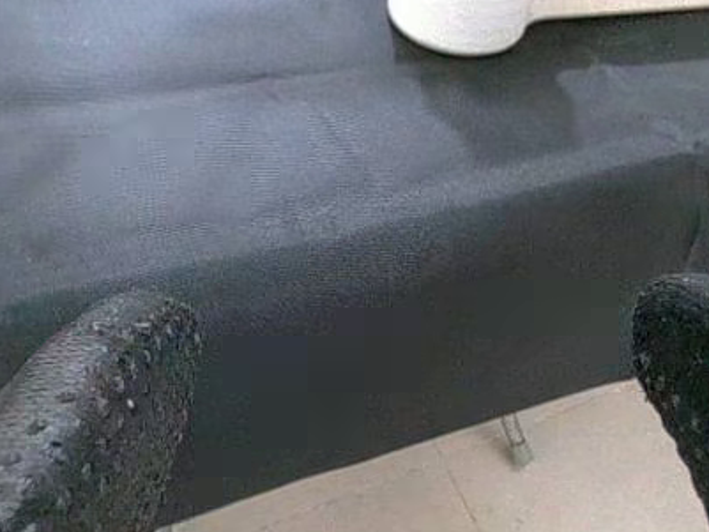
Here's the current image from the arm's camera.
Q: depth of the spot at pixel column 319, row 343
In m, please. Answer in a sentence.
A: The spot at pixel column 319, row 343 lies at roughly 0.212 m from the camera.
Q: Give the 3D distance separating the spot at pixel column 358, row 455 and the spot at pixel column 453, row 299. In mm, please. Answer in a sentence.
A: The distance separating the spot at pixel column 358, row 455 and the spot at pixel column 453, row 299 is roughly 70 mm.
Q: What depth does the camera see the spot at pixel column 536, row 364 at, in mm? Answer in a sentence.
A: Measured from the camera, the spot at pixel column 536, row 364 is 259 mm away.
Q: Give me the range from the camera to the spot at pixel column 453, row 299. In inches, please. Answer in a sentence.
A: The spot at pixel column 453, row 299 has a depth from the camera of 8.8 in.
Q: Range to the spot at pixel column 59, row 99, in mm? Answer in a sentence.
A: The spot at pixel column 59, row 99 is at a depth of 224 mm.
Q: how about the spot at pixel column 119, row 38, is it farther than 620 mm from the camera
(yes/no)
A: No
